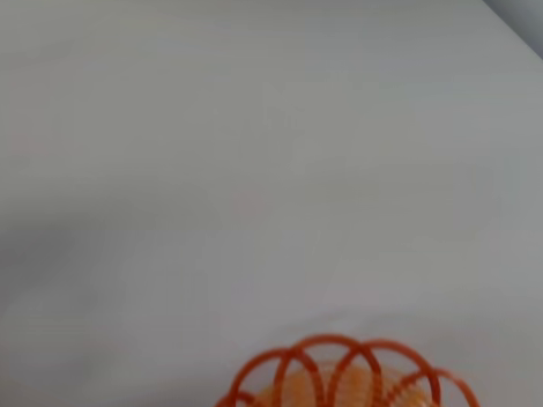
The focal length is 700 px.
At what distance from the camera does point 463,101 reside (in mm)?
477

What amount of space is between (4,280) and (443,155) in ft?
0.868

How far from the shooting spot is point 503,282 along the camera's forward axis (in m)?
0.367

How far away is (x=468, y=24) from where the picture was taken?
1.780 feet

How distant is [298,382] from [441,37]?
33.1 centimetres

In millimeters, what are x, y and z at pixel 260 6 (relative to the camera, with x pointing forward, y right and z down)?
(564, -8, -157)

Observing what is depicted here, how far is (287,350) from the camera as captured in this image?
305 millimetres

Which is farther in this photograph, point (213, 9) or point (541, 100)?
point (213, 9)

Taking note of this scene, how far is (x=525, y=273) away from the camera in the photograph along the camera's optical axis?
37.1 centimetres

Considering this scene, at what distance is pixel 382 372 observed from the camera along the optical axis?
0.976ft

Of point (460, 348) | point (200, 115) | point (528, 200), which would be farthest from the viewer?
point (200, 115)

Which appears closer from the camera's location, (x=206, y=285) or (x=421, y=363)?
(x=421, y=363)

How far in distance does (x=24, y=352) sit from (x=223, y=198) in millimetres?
136

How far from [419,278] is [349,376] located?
0.310 feet

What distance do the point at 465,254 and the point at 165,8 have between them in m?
0.319

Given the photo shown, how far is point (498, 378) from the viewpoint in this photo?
326 mm

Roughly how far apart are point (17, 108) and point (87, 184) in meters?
0.093

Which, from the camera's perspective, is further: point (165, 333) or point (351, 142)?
point (351, 142)

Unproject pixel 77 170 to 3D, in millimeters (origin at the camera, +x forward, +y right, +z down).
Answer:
(434, -117, -20)

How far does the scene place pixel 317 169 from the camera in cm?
43.1

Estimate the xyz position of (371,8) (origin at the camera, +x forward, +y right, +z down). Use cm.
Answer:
(56.2, 8.0, -15.6)

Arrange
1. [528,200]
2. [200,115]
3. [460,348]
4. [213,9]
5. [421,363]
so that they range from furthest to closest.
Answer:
1. [213,9]
2. [200,115]
3. [528,200]
4. [460,348]
5. [421,363]

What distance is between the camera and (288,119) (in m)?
0.465
